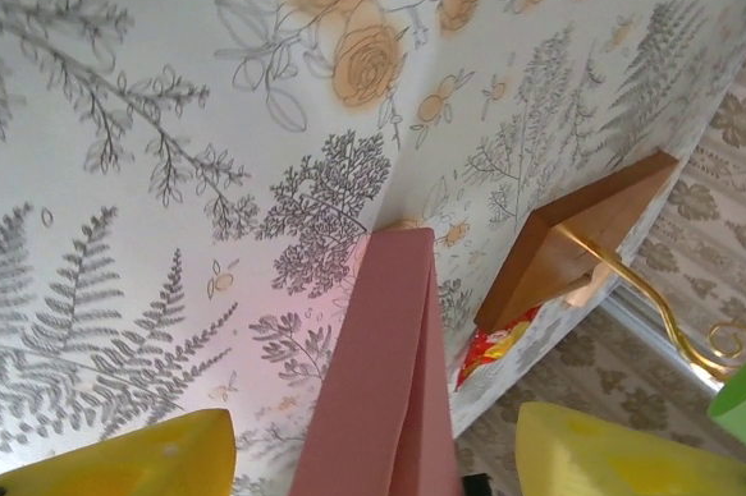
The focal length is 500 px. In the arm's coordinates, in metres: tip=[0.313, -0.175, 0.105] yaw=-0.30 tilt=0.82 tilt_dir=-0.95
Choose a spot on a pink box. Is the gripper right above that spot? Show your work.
Pink box: at (378, 486)
Where the gripper would land: (161, 178)
Offset right in the picture ≈ -0.001 m
Offset up in the picture ≈ -0.041 m
Picture right, in the arm's axes = (cos(yaw), sin(yaw)) = (cos(-0.30), sin(-0.30)) = (0.955, -0.296)
Picture up, in the arm's axes = (-sin(yaw), cos(yaw)) = (0.296, 0.955)
Move = offset right * picture right + offset up * picture up = -0.001 * (0.955, -0.296) + (-0.041) * (0.296, 0.955) = (-0.013, -0.039) m
Goal = tip + move = (0.313, -0.175) + (-0.013, -0.039) = (0.300, -0.214) m
Length of the move = sqrt((-0.013)^2 + (-0.039)^2) = 0.041 m
Lined up (within 0.02 m)? 0.041 >= 0.02, so no
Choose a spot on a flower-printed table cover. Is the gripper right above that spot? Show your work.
Flower-printed table cover: at (192, 119)
Where the gripper would land: (161, 178)
Offset right in the picture ≈ 0.013 m
Offset up in the picture ≈ 0.013 m
Picture right, in the arm's axes = (cos(yaw), sin(yaw)) = (cos(-0.30), sin(-0.30)) = (0.955, -0.296)
Picture up, in the arm's axes = (-sin(yaw), cos(yaw)) = (0.296, 0.955)
Move = offset right * picture right + offset up * picture up = 0.013 * (0.955, -0.296) + 0.013 * (0.296, 0.955) = (0.016, 0.009) m
Goal = tip + move = (0.313, -0.175) + (0.016, 0.009) = (0.329, -0.166) m
Length of the move = sqrt(0.016^2 + 0.009^2) = 0.018 m
Lined up (within 0.02 m)? 0.018 < 0.02, so yes
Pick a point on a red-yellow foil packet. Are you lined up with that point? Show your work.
Red-yellow foil packet: at (488, 348)
Where the gripper would land: (161, 178)
Offset right in the picture ≈ 0.195 m
Offset up in the picture ≈ -0.326 m
Picture right, in the arm's axes = (cos(yaw), sin(yaw)) = (cos(-0.30), sin(-0.30)) = (0.955, -0.296)
Picture up, in the arm's axes = (-sin(yaw), cos(yaw)) = (0.296, 0.955)
Move = offset right * picture right + offset up * picture up = 0.195 * (0.955, -0.296) + (-0.326) * (0.296, 0.955) = (0.090, -0.369) m
Goal = tip + move = (0.313, -0.175) + (0.090, -0.369) = (0.403, -0.544) m
Length of the move = sqrt(0.090^2 + (-0.369)^2) = 0.380 m
Lined up (within 0.02 m)? 0.380 >= 0.02, so no
